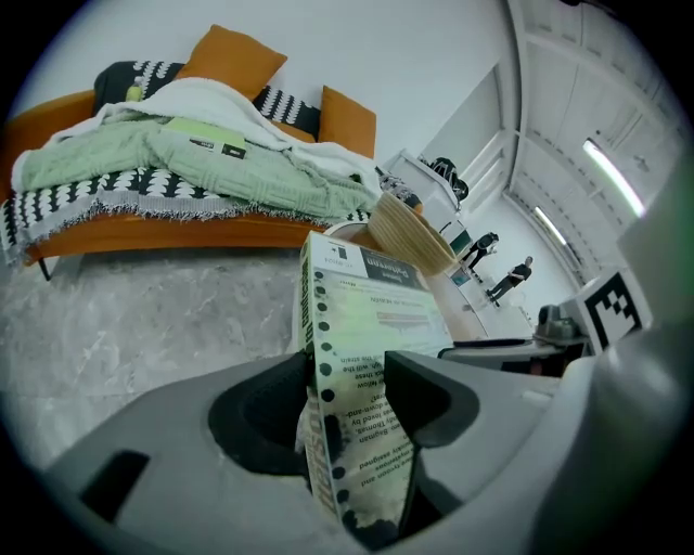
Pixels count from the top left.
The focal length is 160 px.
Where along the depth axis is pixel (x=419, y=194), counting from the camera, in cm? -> 118.8 centimeters
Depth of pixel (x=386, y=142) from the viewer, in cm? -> 107.2 centimeters
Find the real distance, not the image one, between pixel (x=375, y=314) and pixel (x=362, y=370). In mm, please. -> 42 millimeters
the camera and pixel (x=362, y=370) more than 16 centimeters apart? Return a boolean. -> false
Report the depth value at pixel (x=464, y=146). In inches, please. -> 65.1 inches
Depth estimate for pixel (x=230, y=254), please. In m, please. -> 0.617 meters
